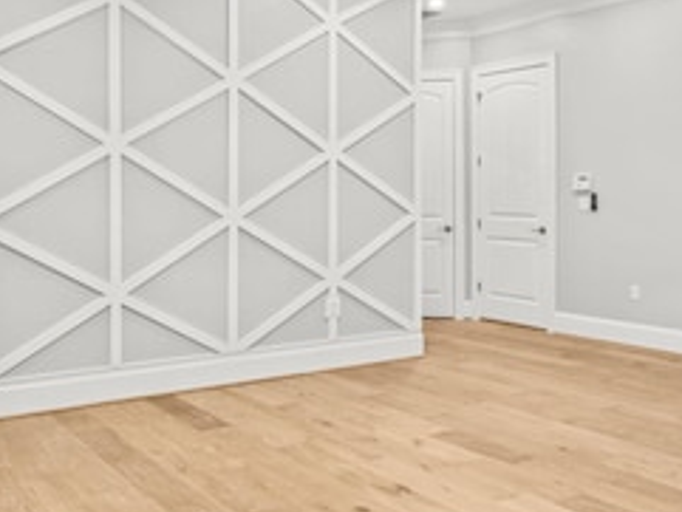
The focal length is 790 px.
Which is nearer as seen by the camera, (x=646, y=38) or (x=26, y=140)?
(x=26, y=140)

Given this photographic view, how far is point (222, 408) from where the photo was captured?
4.62 metres

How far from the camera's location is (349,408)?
4.59 metres

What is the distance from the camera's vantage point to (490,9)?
7234 millimetres

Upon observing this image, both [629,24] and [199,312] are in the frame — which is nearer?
[199,312]

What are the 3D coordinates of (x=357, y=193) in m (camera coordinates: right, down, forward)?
(0.13, -0.47, 5.75)

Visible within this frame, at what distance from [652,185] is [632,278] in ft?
2.54

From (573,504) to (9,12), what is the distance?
384cm

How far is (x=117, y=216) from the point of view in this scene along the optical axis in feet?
15.6

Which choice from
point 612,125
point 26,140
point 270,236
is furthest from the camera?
point 612,125

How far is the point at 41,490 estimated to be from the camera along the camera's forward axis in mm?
3388

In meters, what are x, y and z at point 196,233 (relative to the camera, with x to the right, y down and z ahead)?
(-0.91, -0.16, 5.06)

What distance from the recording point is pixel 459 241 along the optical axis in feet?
25.6

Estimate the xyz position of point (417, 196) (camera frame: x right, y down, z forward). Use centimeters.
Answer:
(59, -47, 600)

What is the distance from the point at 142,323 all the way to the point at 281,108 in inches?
66.2

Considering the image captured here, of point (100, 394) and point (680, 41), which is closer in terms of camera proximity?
point (100, 394)

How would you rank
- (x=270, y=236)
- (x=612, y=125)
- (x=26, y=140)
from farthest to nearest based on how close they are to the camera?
1. (x=612, y=125)
2. (x=270, y=236)
3. (x=26, y=140)

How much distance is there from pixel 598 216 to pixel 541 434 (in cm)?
302

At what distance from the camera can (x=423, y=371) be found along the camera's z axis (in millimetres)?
5550

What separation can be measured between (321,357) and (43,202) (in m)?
2.13

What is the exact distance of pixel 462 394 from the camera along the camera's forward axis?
4891 mm

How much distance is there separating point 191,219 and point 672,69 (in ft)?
12.6

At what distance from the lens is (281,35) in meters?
5.32
